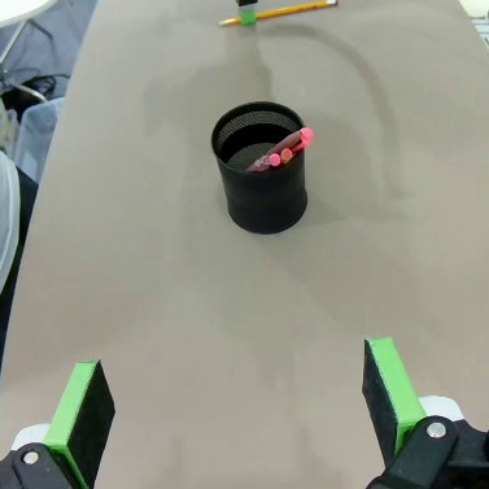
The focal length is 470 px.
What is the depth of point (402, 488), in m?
0.075
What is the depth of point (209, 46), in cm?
62.7
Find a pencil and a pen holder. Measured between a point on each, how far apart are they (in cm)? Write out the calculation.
Pencil: at (333, 0), depth: about 63.6 cm
Pen holder: at (267, 201), depth: about 41.9 cm
Offset across the image: about 34.4 cm
Depth offset = 63.6 - 41.9 = 21.7 cm
Total distance = sqrt(offset across the image^2 + depth offset^2) = sqrt(34.4^2 + 21.7^2) = 40.7 cm
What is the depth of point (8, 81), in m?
2.121
